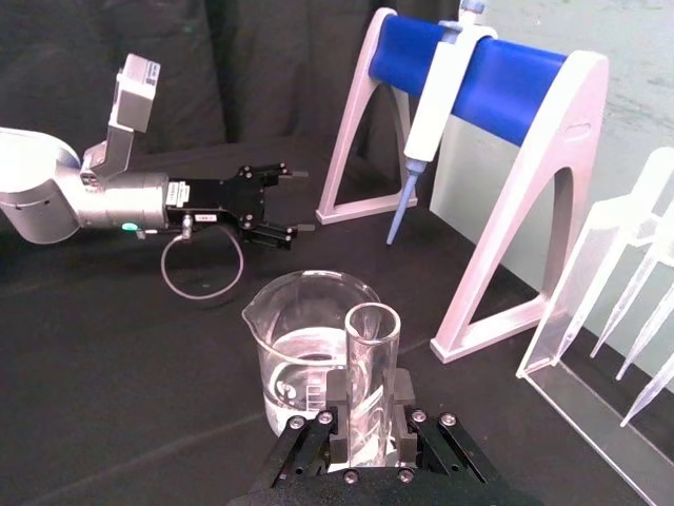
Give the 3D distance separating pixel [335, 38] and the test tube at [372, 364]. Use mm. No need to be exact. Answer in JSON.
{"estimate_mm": 801}
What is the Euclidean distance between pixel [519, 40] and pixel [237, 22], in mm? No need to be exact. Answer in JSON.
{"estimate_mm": 508}
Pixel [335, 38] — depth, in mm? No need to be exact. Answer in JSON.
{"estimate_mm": 795}
